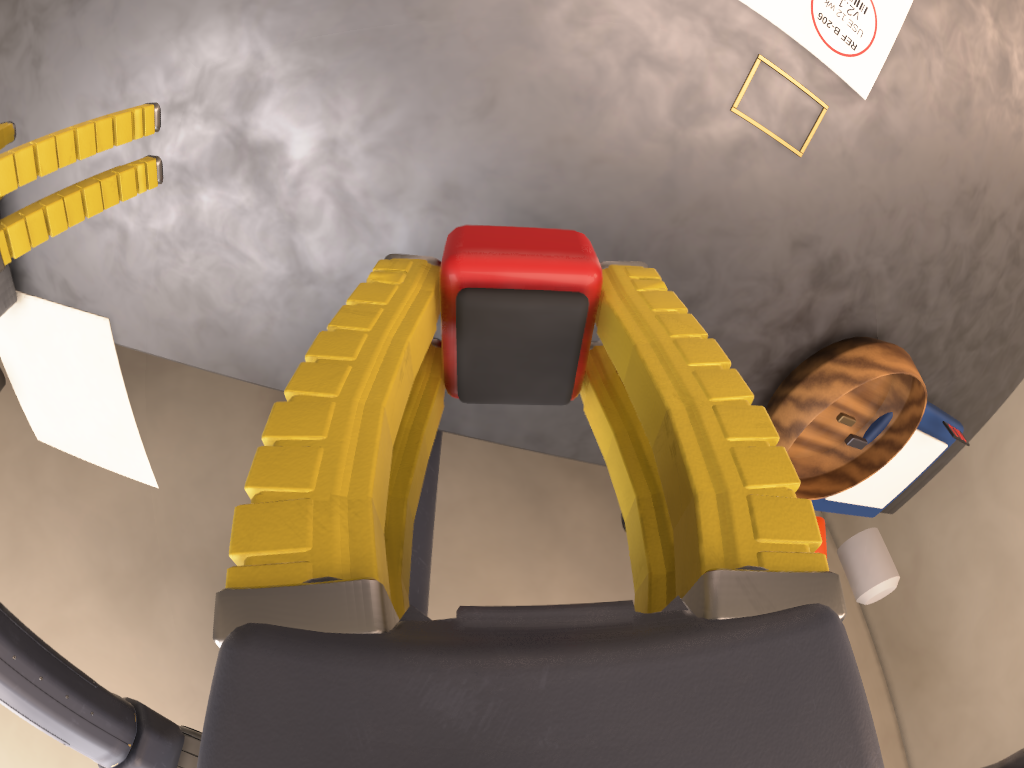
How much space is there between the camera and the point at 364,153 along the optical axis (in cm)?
38.5

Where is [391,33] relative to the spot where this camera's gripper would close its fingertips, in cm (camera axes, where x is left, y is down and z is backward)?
(10.4, -28.2, -16.6)

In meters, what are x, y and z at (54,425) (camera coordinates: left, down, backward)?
(0.914, 0.083, -0.610)

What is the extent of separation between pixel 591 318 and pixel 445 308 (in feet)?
0.130

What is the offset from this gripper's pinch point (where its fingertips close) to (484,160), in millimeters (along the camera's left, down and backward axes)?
(26, -188, -251)

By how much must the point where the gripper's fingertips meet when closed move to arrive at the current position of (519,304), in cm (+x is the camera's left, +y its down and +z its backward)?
(-0.1, -0.1, 3.2)

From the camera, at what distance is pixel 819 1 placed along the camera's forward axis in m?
0.268

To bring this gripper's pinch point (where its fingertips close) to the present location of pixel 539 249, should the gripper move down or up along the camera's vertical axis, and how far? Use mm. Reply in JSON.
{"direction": "up", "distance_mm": 17}

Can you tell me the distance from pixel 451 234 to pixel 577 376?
5.6cm

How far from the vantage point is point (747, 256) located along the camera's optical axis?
1.526 ft

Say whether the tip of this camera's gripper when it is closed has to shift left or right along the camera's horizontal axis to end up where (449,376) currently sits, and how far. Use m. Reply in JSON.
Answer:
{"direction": "left", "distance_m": 0.019}

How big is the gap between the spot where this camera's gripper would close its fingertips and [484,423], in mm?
486

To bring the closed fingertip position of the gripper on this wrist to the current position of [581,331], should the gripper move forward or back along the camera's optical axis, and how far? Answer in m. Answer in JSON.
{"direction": "back", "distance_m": 0.026}

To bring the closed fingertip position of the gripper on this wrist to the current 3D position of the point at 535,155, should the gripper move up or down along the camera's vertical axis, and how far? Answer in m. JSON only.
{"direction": "up", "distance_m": 0.193}

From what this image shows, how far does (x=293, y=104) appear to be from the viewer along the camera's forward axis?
345 mm

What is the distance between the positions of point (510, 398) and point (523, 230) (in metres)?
0.049

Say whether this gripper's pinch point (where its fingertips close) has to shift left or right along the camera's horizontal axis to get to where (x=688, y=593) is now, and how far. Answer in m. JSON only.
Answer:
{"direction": "right", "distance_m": 0.026}

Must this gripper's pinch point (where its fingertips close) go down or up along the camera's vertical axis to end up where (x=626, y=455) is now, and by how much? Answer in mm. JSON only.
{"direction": "down", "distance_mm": 37}

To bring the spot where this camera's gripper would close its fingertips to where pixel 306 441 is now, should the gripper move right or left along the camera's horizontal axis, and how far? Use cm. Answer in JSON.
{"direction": "left", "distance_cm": 3.7}

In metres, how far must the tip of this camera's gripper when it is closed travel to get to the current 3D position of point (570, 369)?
0.027
